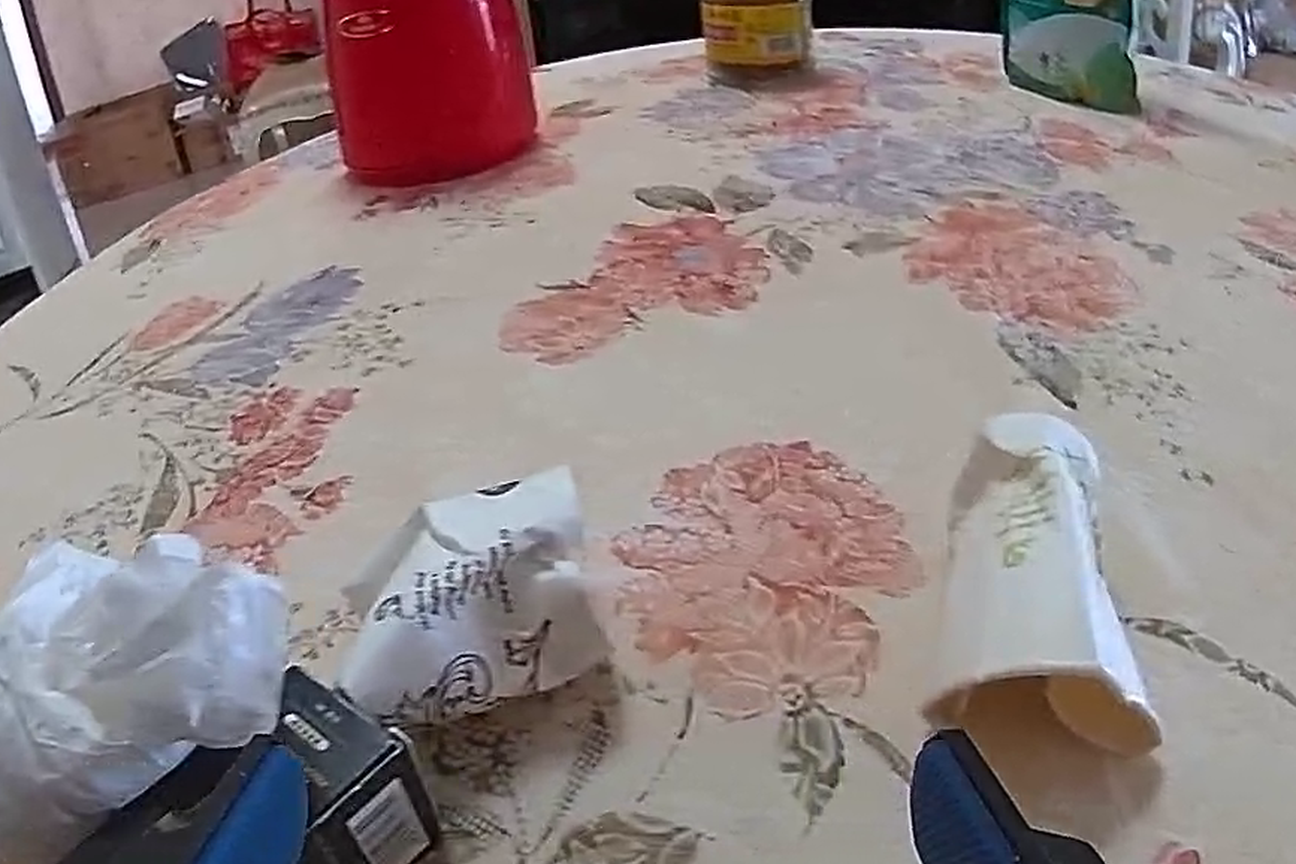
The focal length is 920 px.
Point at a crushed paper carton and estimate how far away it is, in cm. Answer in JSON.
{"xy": [492, 603], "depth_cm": 21.4}
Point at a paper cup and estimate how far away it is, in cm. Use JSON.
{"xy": [1038, 588], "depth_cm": 19.7}
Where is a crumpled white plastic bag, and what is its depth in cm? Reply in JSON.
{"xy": [96, 677], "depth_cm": 17.3}
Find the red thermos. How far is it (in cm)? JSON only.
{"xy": [425, 5], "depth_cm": 50.0}
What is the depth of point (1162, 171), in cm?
49.6
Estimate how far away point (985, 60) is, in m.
0.708
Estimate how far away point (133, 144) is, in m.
3.357
